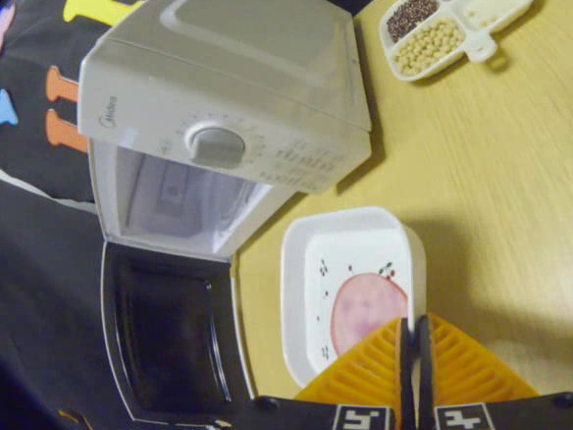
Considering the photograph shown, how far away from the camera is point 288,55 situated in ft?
0.784

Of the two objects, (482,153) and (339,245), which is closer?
(482,153)

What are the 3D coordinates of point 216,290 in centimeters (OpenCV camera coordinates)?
(-13.3, 14.7, 54.1)

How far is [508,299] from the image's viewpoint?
0.132 metres

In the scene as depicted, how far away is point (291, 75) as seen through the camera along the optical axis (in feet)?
0.748

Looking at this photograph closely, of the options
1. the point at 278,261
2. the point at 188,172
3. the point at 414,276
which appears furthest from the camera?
the point at 188,172

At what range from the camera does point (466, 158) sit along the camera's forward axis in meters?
0.173

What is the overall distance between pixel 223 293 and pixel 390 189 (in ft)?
1.324

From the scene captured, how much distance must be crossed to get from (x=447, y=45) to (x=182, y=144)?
21.7 centimetres

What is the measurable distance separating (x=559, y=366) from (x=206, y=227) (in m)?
0.542

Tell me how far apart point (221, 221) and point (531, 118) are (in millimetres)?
481

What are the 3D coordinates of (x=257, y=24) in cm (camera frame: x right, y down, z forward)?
(-4.4, -18.8, 23.7)

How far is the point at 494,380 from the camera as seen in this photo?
0.240 ft

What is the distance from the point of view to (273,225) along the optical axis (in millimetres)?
448

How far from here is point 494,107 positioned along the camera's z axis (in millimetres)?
155

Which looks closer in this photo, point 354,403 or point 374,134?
point 354,403

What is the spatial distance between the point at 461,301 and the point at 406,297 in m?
0.042

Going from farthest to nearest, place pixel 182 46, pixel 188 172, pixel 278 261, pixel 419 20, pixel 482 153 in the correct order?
pixel 188 172, pixel 278 261, pixel 419 20, pixel 182 46, pixel 482 153

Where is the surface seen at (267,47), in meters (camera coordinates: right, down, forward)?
(-0.028, -0.152, 0.228)

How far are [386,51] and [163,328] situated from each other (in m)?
0.565

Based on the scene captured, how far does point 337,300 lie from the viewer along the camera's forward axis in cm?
21.2

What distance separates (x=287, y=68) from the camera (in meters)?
0.230

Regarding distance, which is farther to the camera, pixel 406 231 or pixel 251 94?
pixel 251 94
